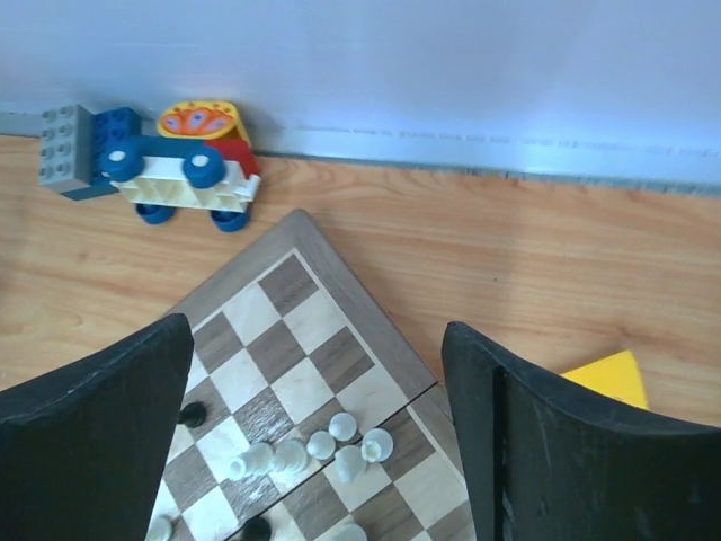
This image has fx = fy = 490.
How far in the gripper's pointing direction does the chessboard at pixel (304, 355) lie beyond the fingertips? Approximately 68 mm.
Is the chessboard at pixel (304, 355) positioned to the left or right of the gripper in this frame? Confirmed: left.
